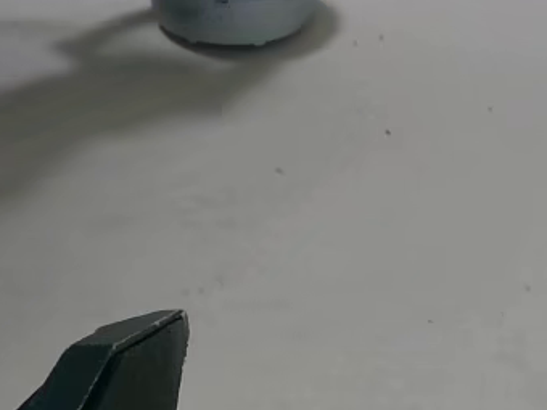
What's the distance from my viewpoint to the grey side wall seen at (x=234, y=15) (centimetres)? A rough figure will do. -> 32
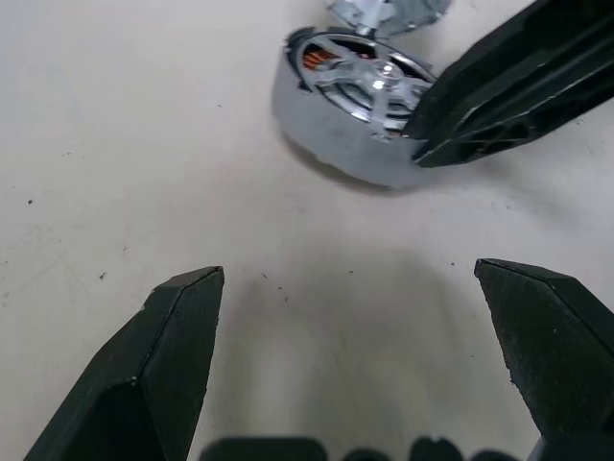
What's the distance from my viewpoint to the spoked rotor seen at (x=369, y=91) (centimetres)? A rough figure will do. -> 15
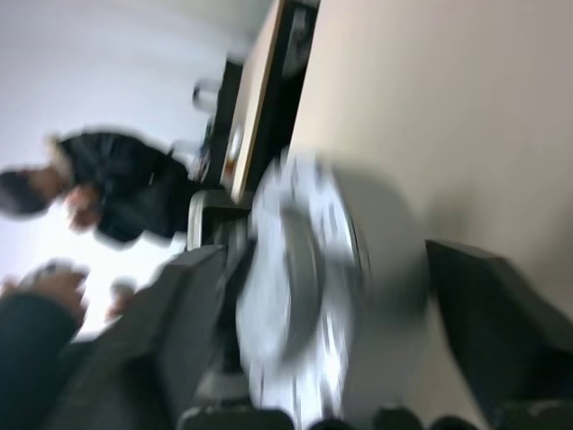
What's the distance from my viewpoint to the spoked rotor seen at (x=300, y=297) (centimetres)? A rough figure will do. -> 12
